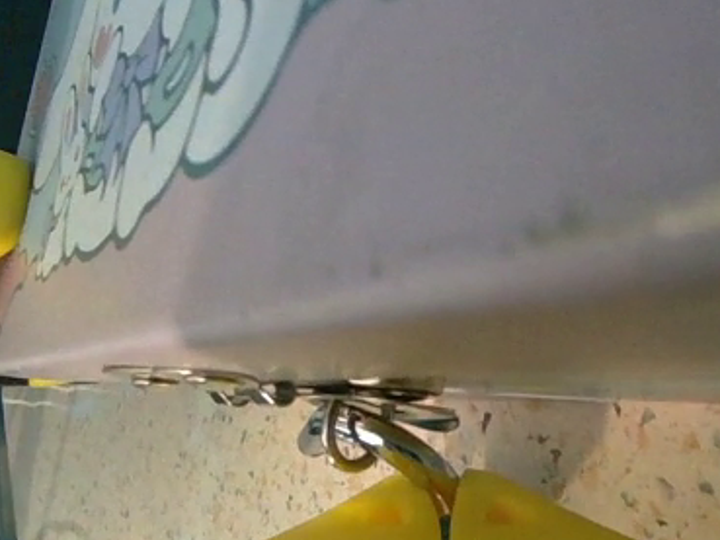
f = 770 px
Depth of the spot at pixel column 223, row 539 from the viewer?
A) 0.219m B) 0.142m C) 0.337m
A) 0.219m
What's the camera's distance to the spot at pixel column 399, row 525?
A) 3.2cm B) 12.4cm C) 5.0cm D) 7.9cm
D) 7.9cm
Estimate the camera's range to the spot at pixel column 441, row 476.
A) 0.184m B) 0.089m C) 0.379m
B) 0.089m
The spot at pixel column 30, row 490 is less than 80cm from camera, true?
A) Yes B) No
A) Yes
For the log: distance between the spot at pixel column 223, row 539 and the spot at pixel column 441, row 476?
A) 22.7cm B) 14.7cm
B) 14.7cm
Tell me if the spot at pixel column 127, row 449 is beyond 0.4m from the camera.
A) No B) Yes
A) No
